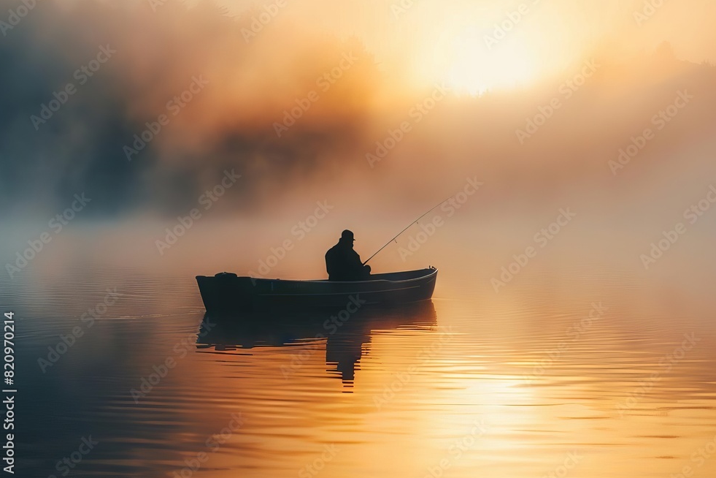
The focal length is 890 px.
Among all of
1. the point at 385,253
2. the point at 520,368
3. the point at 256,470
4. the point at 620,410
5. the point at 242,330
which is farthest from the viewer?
the point at 385,253

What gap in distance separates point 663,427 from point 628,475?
9.02 feet

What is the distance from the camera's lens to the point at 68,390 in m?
15.2

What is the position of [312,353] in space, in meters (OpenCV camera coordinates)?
(-1.04, 2.57, 19.98)

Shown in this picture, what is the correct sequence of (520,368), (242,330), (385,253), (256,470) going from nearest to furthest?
(256,470) < (520,368) < (242,330) < (385,253)

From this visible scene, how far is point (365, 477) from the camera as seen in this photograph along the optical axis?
10.4 m

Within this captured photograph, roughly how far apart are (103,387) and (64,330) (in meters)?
7.87

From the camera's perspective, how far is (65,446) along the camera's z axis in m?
11.5

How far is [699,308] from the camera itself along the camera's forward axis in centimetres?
2930

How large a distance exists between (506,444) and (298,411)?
3.43 metres

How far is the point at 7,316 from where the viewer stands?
2491 centimetres

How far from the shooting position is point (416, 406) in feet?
46.9

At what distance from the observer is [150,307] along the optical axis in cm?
2818

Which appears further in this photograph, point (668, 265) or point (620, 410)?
point (668, 265)

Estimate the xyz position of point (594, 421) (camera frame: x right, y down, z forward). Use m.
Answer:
(3.57, 2.75, 13.37)

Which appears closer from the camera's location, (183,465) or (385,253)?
(183,465)

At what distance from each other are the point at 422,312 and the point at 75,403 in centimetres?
1570

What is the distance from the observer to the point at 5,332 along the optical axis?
868 inches

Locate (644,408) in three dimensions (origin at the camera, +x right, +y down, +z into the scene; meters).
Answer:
(4.65, 2.74, 14.38)

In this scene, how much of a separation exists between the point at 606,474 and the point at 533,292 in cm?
2461

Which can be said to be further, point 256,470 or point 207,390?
point 207,390

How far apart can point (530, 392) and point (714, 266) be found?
40.4 meters

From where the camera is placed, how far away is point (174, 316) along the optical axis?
1017 inches
